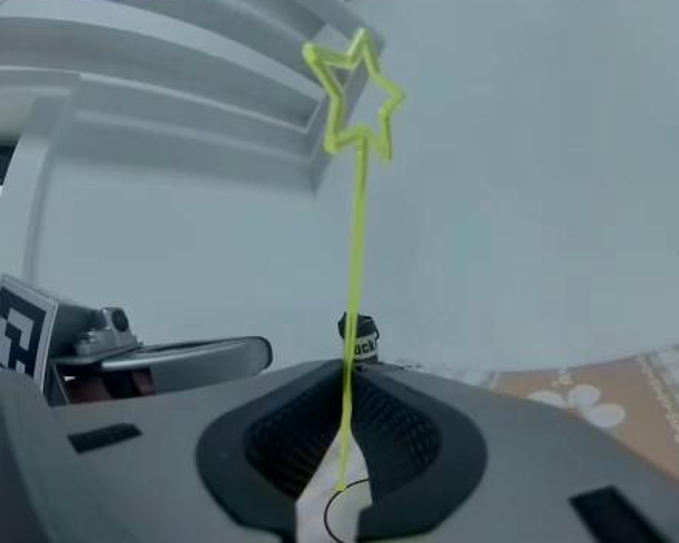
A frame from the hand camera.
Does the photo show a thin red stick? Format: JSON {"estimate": false}
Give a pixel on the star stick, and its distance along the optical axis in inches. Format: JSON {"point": [352, 110], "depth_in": 30.7}
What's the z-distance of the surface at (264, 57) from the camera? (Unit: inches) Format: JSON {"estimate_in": 26.2}
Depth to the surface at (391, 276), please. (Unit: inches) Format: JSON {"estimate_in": 27.9}
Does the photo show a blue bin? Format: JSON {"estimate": false}
